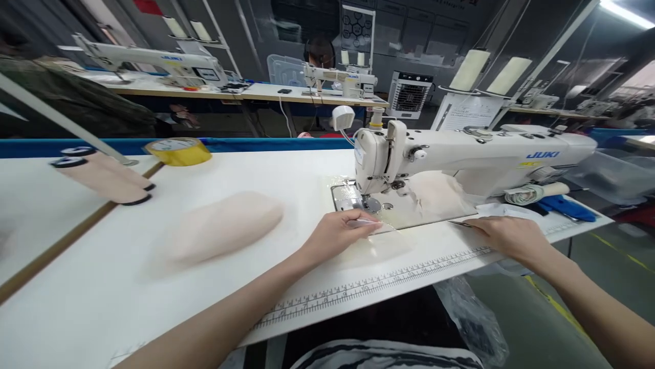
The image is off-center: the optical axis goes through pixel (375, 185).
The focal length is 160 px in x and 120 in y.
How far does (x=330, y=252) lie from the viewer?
212 millimetres

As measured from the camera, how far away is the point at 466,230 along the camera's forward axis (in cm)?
34.3

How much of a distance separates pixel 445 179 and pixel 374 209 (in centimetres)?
24.3

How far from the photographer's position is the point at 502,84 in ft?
1.572

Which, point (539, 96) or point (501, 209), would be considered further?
point (539, 96)

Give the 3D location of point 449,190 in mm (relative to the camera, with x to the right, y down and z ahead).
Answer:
(194, 19, 427)

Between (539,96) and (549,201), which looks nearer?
(549,201)

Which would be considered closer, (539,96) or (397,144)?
(397,144)

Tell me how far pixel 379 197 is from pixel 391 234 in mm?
122

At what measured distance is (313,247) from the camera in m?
0.209

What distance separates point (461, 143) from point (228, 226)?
0.400 metres

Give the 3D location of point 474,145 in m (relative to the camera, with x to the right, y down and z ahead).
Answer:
(0.152, -0.080, 0.252)

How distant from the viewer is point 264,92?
1.114 meters

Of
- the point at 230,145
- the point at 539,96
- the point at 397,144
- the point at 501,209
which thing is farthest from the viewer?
the point at 539,96

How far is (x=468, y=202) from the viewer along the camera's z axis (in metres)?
0.414

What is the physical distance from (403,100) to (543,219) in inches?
94.49

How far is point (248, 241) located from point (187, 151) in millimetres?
375

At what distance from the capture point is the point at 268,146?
1.980ft

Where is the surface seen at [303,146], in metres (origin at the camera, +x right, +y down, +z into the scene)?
(-0.277, -0.196, 0.627)

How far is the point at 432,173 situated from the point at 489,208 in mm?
188

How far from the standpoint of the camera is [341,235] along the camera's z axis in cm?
22.2

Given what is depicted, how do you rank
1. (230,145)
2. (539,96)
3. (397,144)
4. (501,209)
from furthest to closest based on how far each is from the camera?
(539,96) → (230,145) → (501,209) → (397,144)

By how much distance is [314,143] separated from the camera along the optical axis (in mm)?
640
